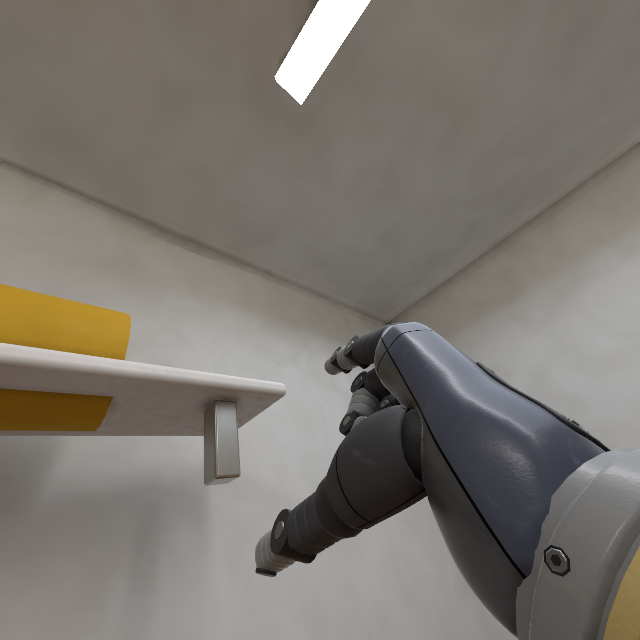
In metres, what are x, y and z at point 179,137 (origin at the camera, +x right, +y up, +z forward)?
(-0.789, 1.025, 1.643)

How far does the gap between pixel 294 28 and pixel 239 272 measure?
4.901ft

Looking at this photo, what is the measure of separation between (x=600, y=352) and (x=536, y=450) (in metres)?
3.030

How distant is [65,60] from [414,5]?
5.410 ft

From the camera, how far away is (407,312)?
3586mm

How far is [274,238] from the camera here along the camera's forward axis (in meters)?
2.332

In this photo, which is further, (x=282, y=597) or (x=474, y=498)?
(x=282, y=597)

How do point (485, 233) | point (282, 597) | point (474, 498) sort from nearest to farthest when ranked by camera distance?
point (474, 498) < point (282, 597) < point (485, 233)

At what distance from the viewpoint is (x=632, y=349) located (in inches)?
83.41

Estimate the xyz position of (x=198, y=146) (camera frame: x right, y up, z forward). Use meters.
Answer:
(-0.706, 1.008, 1.699)

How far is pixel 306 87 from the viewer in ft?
4.898

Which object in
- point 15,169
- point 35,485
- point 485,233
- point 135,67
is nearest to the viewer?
point 35,485

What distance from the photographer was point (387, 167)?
2070 mm

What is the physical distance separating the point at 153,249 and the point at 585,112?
314.2 centimetres

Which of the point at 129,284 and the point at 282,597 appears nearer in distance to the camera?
the point at 282,597

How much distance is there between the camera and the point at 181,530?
1.167 meters

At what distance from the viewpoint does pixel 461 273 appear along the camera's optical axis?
321.0cm

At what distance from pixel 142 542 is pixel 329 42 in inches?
88.56

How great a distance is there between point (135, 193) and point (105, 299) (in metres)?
0.761

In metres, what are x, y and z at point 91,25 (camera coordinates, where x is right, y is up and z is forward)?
(-0.975, 1.256, 1.248)

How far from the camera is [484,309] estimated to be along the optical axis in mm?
2937

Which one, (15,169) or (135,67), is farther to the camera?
(15,169)

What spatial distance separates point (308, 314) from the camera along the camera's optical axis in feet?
8.834
